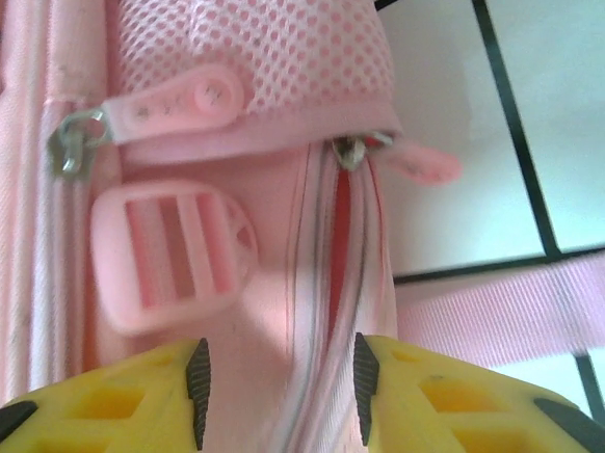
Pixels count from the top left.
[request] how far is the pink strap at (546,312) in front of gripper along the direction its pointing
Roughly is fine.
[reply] 0.03 m or so.
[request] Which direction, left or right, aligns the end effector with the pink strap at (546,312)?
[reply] For the pink strap at (546,312), it's right.
